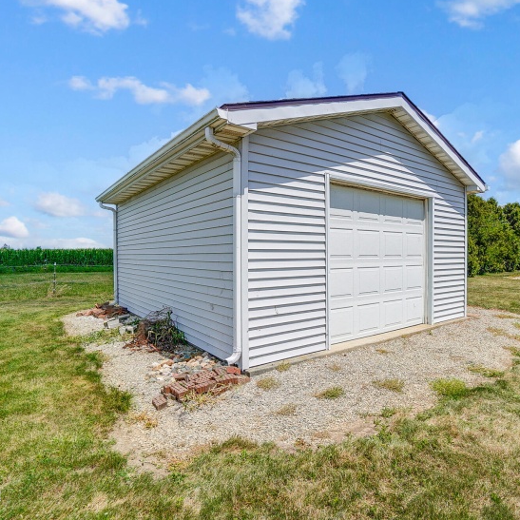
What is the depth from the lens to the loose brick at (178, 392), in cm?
376.2
